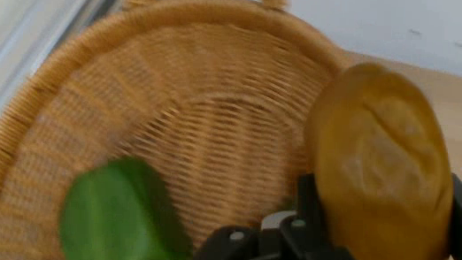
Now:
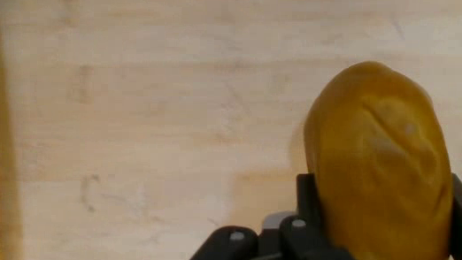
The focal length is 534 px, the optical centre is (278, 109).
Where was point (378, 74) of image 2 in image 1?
moved
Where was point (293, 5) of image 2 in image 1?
out of view
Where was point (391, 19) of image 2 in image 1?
out of view
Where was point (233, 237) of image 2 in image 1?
on the gripper
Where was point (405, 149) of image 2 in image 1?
moved
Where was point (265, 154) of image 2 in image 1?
out of view
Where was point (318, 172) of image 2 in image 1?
moved
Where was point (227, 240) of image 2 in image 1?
on the gripper
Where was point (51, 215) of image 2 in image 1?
out of view
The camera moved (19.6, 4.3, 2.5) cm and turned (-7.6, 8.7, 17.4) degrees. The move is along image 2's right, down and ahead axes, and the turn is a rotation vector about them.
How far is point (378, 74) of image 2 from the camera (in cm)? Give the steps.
Same point in image 1: it moved, so can't triangulate
Depth ≈ 17.3 cm
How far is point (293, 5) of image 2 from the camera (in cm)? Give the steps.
Same point in image 1: out of view, so can't triangulate
Depth ≈ 32.3 cm
